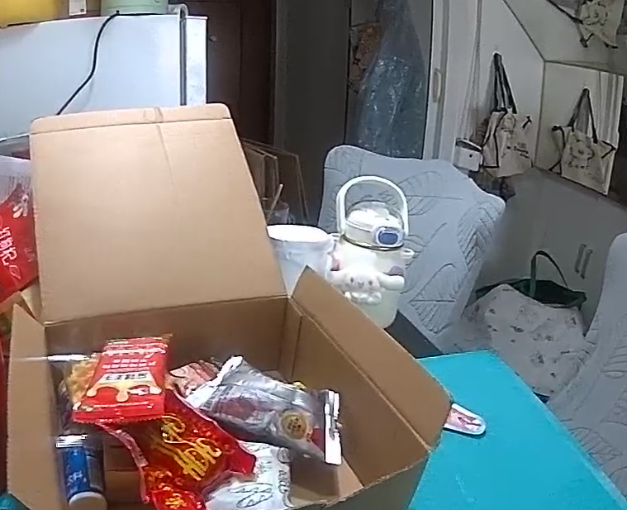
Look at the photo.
How much more remote from the camera is the surface at (221,87) than the surface at (76,219) in m? 3.398 m.
How much more remote from the camera is the surface at (374,102) than the surface at (207,471) in m? 1.949 m.
How much more remote from the camera is the surface at (434,12) than the surface at (117,236) in m? 1.460 m.
Camera distance of the surface at (307,320) in m? 0.462 m.
